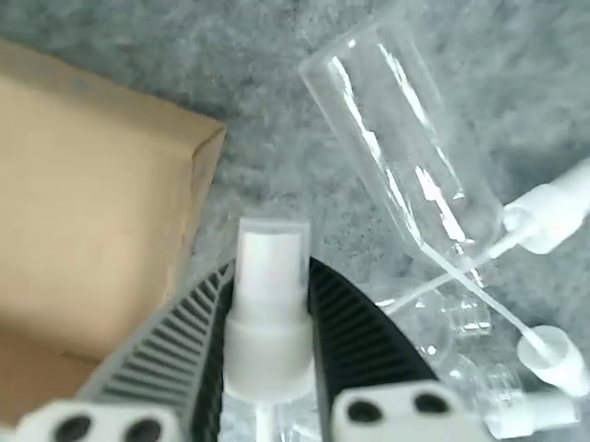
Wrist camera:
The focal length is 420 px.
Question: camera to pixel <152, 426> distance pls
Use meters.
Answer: Its depth is about 0.071 m.

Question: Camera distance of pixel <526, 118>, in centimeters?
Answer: I'd say 17.3 cm.

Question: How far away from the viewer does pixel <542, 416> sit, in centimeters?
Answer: Pixel <542, 416> sits about 20.9 cm away.

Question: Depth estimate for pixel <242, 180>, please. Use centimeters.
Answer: Close to 19.1 cm.

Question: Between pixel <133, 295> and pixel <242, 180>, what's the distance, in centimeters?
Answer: The distance is about 8.6 cm.

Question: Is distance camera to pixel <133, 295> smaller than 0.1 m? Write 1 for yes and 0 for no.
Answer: 0

